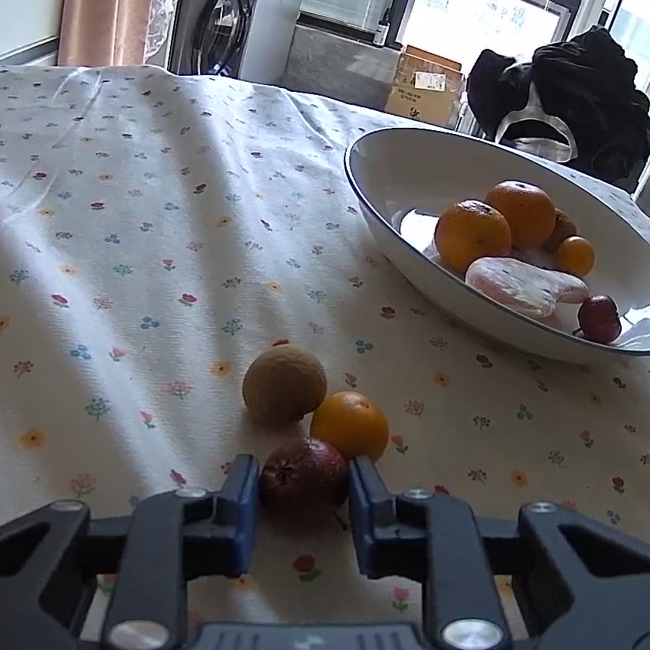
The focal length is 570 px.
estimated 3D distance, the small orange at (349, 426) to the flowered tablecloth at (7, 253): 149 mm
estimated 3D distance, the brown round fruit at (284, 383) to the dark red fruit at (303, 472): 36 mm
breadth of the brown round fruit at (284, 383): 29 mm
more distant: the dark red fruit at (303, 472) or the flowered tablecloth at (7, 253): the flowered tablecloth
